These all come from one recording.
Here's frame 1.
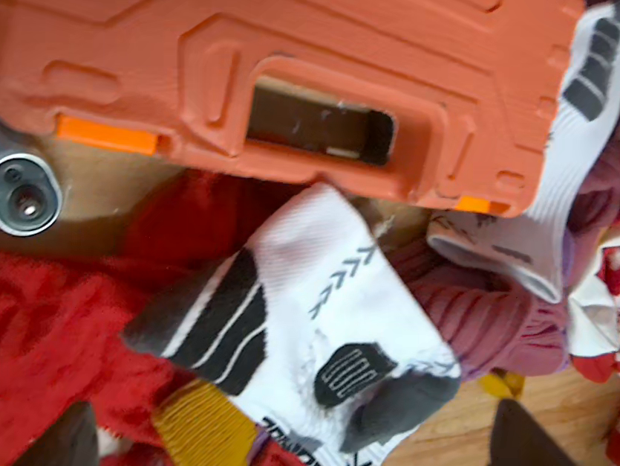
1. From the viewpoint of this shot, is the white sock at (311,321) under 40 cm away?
yes
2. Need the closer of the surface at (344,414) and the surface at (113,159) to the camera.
the surface at (113,159)
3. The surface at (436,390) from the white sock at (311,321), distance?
around 9.6 cm
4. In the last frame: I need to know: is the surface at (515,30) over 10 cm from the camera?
yes
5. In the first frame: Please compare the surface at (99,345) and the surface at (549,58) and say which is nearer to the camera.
the surface at (99,345)
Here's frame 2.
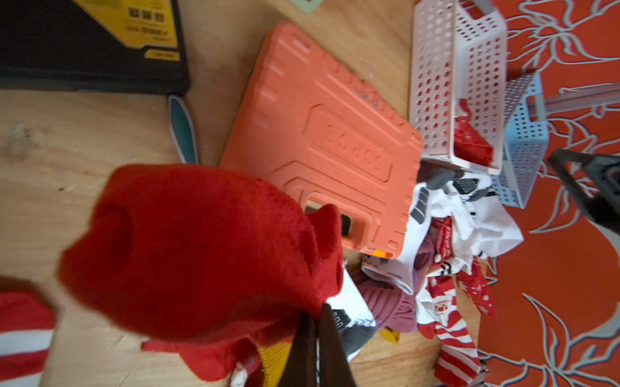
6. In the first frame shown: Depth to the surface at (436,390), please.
around 29.6 cm
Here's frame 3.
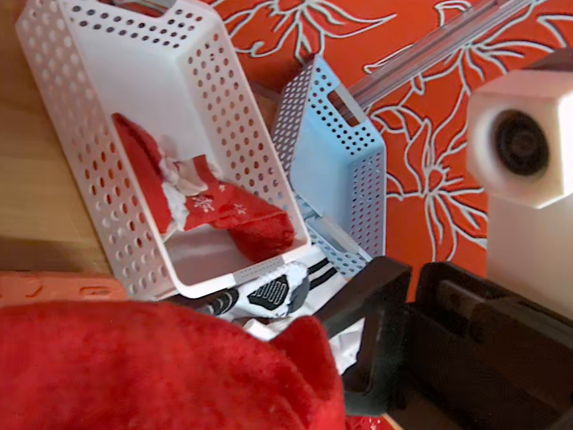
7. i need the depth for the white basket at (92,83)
around 38.6 cm
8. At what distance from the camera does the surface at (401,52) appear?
around 80.7 cm
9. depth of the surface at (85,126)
around 40.4 cm
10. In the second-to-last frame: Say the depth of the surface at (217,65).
around 23.8 cm
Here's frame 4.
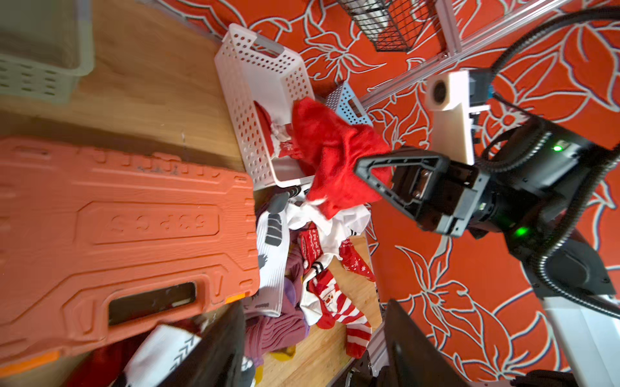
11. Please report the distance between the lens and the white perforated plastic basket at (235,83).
around 40.5 cm
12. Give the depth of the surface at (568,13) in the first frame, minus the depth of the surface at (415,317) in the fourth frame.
-47.9 cm
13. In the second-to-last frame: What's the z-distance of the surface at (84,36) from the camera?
around 49.3 cm
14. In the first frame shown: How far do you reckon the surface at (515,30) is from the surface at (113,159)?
around 19.8 cm
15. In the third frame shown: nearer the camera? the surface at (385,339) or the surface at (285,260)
the surface at (385,339)
